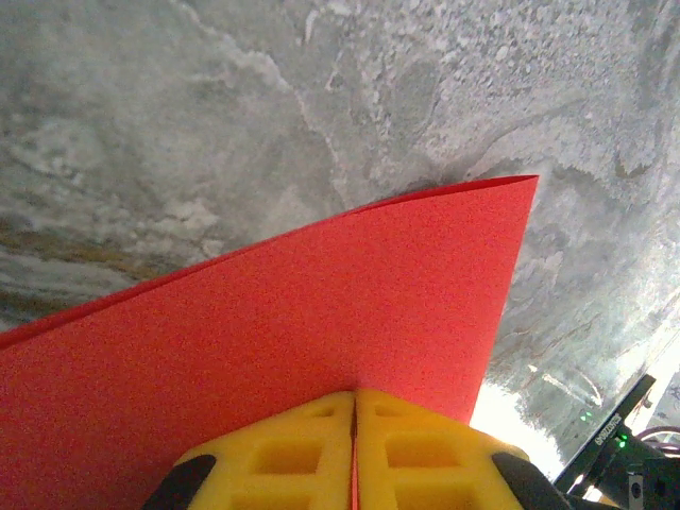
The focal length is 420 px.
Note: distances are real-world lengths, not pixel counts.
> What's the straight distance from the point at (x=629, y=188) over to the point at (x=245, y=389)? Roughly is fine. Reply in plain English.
Measured point to point, the point at (x=629, y=188) and the point at (x=245, y=389) are 16 centimetres apart.
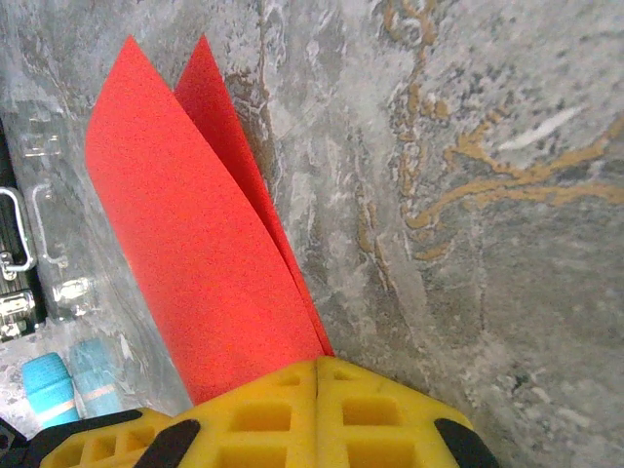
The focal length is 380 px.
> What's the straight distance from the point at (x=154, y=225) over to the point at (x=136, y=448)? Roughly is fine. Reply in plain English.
Measured point to point, the point at (x=154, y=225) and the point at (x=136, y=448) are 9 centimetres apart.
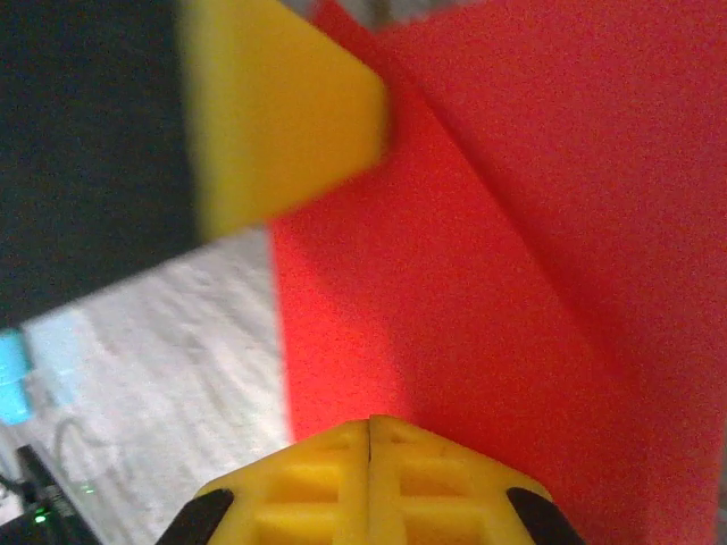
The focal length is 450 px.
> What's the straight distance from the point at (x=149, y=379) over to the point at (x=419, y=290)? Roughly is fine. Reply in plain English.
Measured point to point, the point at (x=149, y=379) and the point at (x=419, y=290) are 15 centimetres apart.
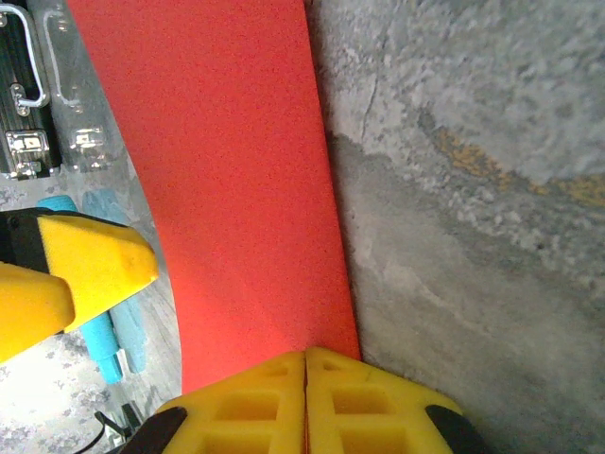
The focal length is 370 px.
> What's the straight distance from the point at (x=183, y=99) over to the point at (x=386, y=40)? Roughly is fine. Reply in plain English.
Measured point to point, the point at (x=183, y=99) and the point at (x=386, y=40) are 7 centimetres apart.
